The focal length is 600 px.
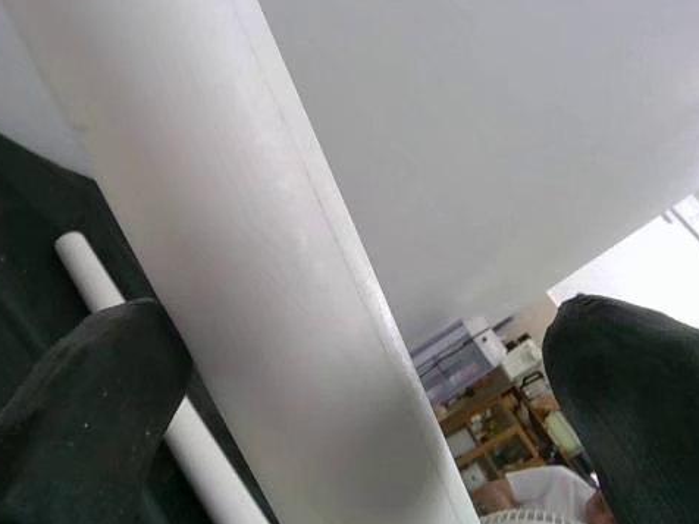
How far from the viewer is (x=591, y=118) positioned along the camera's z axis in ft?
3.02

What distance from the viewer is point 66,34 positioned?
0.08 meters

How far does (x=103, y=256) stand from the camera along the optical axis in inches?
22.26

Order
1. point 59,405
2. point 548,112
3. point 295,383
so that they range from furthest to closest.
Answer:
point 548,112
point 295,383
point 59,405

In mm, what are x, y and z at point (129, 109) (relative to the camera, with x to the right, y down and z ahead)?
(-29, -20, 77)

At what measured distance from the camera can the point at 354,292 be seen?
8.8cm

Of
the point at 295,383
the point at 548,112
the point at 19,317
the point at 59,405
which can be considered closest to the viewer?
the point at 59,405

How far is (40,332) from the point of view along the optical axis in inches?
15.63

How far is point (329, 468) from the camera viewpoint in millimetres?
88

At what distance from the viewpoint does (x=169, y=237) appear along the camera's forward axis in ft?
0.27

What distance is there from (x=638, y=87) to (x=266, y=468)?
97.6cm

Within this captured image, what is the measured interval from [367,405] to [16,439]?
0.153ft

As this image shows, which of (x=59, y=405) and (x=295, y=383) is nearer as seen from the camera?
(x=59, y=405)

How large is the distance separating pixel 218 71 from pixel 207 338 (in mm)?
37

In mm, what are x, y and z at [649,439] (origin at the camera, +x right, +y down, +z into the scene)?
(36, 21, 71)

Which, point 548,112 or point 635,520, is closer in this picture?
point 635,520

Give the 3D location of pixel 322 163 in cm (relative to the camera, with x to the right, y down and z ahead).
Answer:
(-0.4, -1.5, 9.1)

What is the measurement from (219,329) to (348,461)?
1.08 inches

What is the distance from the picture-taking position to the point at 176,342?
0.277 ft

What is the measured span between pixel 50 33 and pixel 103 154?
1.6cm

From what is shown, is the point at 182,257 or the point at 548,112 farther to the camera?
the point at 548,112

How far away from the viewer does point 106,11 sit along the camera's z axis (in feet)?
0.24
